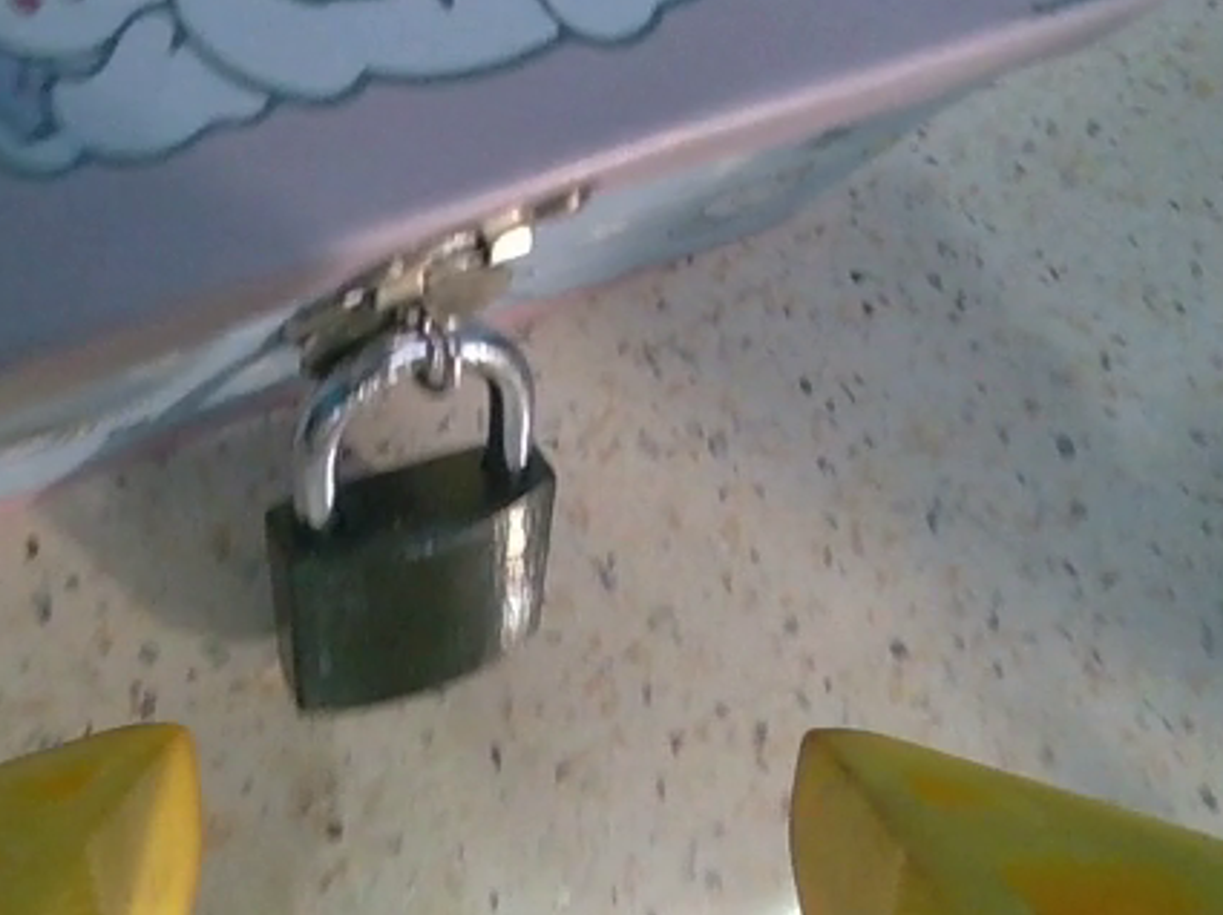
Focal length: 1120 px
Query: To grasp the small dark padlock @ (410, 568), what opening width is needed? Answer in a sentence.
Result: To grasp the small dark padlock @ (410, 568), the gripper must open about 3.1cm.
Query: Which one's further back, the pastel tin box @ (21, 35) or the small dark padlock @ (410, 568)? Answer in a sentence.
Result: Comparing the pastel tin box @ (21, 35) with the small dark padlock @ (410, 568), the object at greater depth is the small dark padlock.
